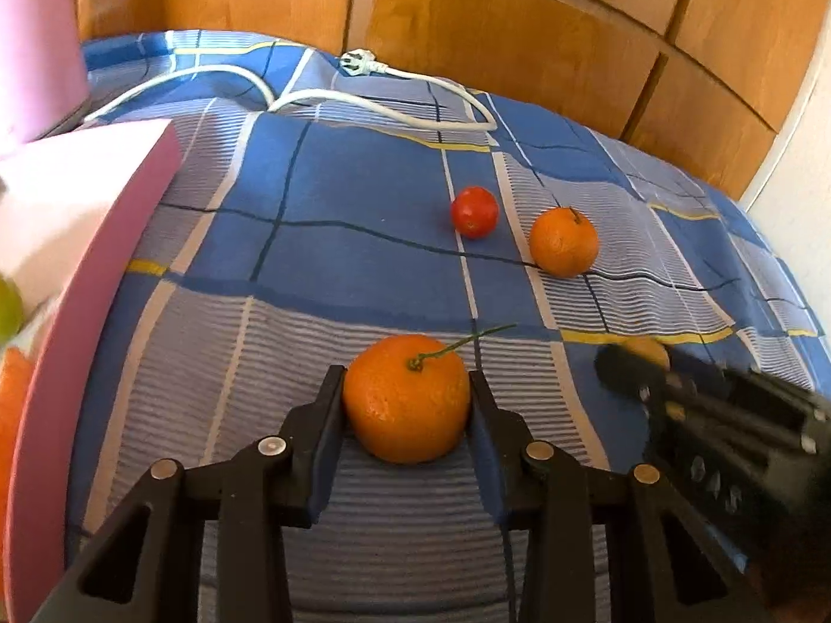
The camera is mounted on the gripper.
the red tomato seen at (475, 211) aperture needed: 27 millimeters
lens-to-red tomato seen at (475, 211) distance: 183 millimeters
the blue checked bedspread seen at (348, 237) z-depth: 171 millimeters
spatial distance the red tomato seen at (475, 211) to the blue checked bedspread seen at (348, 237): 65 millimeters
